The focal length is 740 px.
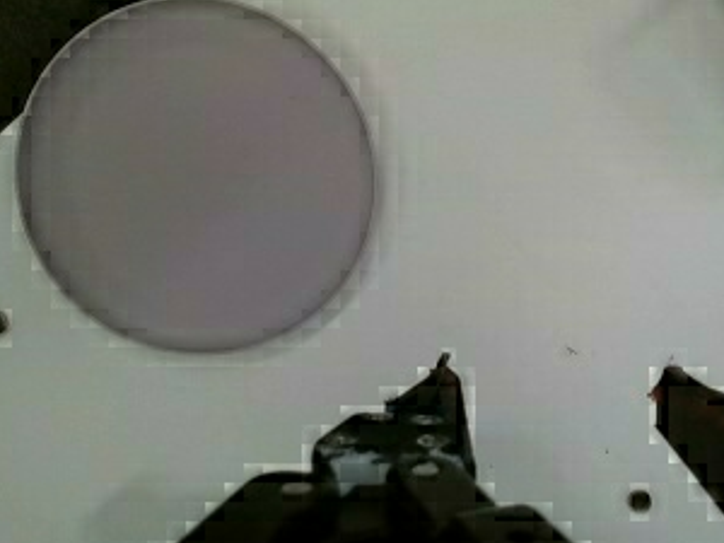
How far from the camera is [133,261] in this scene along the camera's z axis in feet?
1.635

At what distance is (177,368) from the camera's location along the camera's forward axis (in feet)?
1.754

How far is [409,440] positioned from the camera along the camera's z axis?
12.3 cm

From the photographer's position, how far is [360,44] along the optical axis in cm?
52.6

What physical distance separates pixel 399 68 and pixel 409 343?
0.642 ft

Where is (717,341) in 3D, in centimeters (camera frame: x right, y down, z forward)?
(25.1, 5.0, 51.0)

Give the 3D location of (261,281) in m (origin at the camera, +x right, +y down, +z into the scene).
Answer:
(-0.066, 0.006, 0.500)

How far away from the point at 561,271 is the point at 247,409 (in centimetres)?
24.3

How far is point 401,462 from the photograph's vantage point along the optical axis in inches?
4.47

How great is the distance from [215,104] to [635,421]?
1.176 feet

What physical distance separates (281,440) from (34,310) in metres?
0.195

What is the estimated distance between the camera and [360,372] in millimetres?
530

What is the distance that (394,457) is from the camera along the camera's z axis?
11.6 centimetres

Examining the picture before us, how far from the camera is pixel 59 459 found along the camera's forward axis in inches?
21.36

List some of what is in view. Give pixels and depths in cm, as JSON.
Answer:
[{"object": "lavender plate", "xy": [191, 172], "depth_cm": 49.2}, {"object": "white table", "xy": [524, 223], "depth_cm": 52.3}]
